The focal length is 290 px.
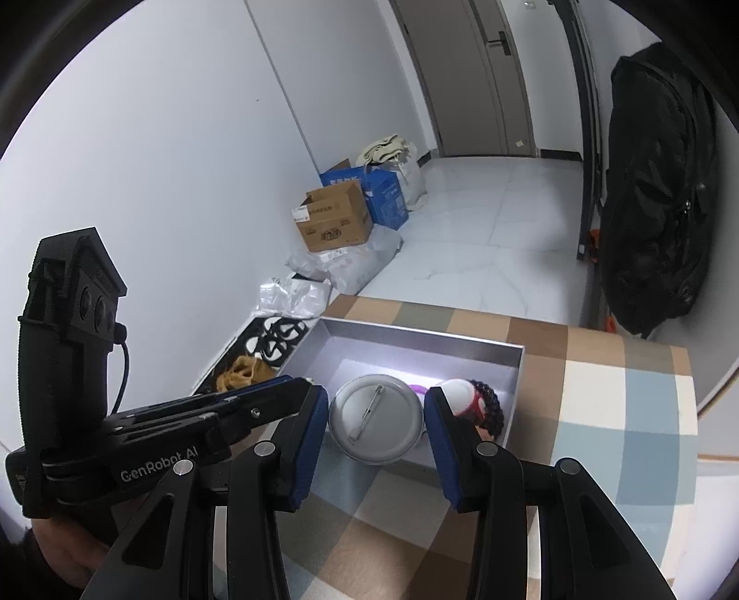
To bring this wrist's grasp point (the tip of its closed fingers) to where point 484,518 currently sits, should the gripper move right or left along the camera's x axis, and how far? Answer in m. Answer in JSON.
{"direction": "right", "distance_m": 0.024}

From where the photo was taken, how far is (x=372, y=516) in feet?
0.586

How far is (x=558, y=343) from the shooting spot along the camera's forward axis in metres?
0.235

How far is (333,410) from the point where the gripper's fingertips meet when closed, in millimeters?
23

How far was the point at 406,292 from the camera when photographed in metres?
1.027

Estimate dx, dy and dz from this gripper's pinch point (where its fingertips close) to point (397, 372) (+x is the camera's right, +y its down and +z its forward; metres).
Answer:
(0.018, 0.013, 0.138)

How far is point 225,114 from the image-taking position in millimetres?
734

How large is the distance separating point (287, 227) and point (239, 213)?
0.813 feet

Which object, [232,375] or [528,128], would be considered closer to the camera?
[232,375]

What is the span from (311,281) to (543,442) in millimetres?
1080

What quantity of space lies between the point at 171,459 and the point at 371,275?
1.070 m

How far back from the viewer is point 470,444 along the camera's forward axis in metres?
0.079

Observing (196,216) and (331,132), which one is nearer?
(196,216)

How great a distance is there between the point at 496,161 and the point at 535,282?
4.922ft

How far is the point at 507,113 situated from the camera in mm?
1591

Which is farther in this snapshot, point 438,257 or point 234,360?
point 438,257

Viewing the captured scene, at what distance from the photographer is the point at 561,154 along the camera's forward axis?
1592 millimetres

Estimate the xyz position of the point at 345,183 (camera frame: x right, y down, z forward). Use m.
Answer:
(-0.130, -0.561, 1.068)

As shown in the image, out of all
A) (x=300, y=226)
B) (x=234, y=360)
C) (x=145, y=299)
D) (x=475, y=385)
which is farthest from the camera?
(x=300, y=226)

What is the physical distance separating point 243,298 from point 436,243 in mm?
836

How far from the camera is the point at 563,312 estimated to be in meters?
0.747

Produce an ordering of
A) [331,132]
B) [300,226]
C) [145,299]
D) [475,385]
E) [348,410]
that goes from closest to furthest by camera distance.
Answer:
[348,410] < [475,385] < [145,299] < [300,226] < [331,132]

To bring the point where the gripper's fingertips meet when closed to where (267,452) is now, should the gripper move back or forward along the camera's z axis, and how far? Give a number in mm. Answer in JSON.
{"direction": "back", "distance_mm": 56}

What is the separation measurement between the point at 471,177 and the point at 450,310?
1753 millimetres

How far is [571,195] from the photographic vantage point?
1.206m

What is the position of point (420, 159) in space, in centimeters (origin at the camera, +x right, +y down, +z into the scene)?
(35.5, -132.9, 206.0)

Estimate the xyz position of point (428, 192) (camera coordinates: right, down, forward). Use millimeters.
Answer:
(320, -797, 1633)
